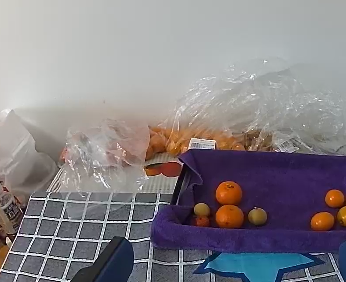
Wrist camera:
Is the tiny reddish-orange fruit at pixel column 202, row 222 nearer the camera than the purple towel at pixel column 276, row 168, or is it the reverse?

the tiny reddish-orange fruit

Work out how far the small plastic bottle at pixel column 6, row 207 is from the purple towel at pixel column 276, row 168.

569 mm

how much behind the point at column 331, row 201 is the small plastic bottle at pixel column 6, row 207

110 mm

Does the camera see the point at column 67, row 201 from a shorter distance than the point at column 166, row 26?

yes

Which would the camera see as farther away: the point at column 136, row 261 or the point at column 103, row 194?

the point at column 103, row 194

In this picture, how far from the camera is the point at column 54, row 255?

364 mm

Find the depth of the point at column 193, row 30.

564 mm

